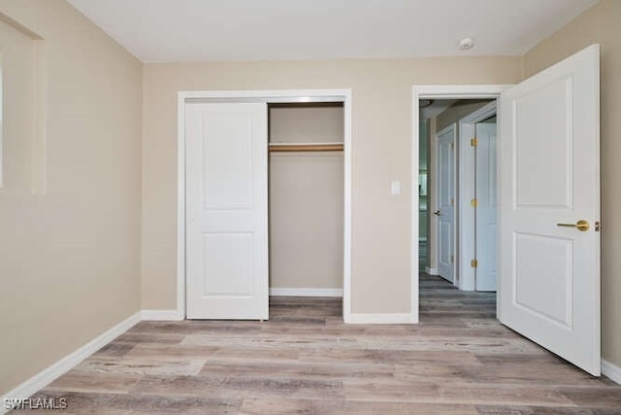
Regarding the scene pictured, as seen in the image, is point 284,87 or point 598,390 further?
point 284,87

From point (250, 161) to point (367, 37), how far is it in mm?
1398

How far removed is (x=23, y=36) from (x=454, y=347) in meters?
3.38

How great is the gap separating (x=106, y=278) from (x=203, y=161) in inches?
47.8

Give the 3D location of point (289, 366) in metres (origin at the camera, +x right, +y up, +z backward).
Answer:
(-0.13, -1.03, -2.16)

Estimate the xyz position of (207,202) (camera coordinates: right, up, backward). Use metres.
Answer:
(-0.94, 0.04, -3.04)

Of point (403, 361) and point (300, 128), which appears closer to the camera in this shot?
point (403, 361)

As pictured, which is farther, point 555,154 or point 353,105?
point 353,105

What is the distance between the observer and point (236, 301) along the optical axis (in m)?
3.06

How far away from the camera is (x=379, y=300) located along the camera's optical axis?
2.96 meters

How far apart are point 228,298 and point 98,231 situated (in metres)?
1.21

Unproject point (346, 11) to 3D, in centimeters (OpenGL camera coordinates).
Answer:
(24, 132, -224)

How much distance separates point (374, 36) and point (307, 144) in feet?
4.77

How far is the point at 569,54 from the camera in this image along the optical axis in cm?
240

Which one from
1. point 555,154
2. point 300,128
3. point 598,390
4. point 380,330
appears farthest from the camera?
point 300,128

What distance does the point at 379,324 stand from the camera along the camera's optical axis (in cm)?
292

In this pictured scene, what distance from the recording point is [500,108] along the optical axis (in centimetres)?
291

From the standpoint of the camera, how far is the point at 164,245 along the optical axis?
302 cm

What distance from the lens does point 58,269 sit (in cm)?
205

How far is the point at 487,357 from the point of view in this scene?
230cm

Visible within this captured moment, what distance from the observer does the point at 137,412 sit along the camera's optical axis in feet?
5.57

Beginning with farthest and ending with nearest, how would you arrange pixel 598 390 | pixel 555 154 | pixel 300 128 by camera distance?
pixel 300 128, pixel 555 154, pixel 598 390

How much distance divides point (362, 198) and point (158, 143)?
1.90 meters
